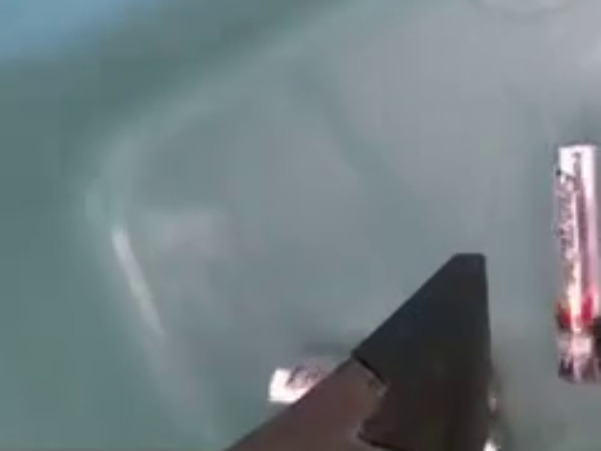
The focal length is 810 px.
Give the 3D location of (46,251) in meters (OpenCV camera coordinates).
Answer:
(-0.057, 0.005, 0.208)

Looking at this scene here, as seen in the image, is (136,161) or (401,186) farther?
(136,161)

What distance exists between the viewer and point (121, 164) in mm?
226

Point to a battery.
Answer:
(579, 266)

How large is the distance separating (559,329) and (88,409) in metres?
0.113

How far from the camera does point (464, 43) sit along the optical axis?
0.645 ft

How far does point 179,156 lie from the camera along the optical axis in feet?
0.753

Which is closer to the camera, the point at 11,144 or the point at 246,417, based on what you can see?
the point at 11,144

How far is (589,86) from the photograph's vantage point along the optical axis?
185 millimetres

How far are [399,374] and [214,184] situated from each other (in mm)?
158

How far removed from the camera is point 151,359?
0.234 metres

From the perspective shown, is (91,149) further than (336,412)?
Yes

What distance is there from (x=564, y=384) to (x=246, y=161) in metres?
0.099

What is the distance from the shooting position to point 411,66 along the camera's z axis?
7.96 inches

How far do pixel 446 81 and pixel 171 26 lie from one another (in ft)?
0.216

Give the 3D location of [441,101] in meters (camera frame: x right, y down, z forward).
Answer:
(0.035, -0.031, 0.200)

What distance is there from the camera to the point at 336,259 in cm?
21.3

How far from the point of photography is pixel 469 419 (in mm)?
84
